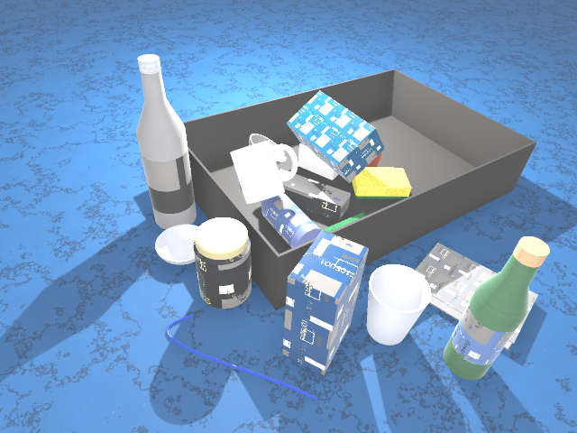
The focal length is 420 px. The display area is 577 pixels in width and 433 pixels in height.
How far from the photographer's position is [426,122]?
41.01 inches

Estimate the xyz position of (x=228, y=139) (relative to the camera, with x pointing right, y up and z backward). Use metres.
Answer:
(-0.129, 0.166, -0.910)

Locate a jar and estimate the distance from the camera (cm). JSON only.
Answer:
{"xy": [223, 262], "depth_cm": 57.8}

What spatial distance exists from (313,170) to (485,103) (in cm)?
64.0

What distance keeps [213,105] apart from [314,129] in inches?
16.47

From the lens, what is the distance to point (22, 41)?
4.640 ft

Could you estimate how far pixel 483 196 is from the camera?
0.841 meters

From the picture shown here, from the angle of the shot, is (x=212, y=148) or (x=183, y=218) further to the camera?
(x=212, y=148)

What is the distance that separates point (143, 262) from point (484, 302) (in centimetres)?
52.0

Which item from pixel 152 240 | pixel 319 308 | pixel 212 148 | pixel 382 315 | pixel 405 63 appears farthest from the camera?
pixel 405 63

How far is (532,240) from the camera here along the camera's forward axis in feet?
1.496

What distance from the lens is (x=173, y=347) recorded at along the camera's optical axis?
59.7 centimetres

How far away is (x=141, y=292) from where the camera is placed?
0.665 m

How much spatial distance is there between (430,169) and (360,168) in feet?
0.751

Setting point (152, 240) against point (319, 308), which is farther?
point (152, 240)

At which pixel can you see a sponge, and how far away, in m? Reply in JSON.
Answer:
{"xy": [381, 184], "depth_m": 0.852}

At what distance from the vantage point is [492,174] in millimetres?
805

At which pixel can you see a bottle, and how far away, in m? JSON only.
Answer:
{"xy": [164, 151], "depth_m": 0.663}

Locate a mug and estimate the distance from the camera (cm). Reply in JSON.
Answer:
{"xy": [261, 170], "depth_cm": 70.1}

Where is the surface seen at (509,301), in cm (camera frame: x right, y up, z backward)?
(25.1, -9.7, -48.0)

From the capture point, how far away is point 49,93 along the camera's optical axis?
3.772 ft
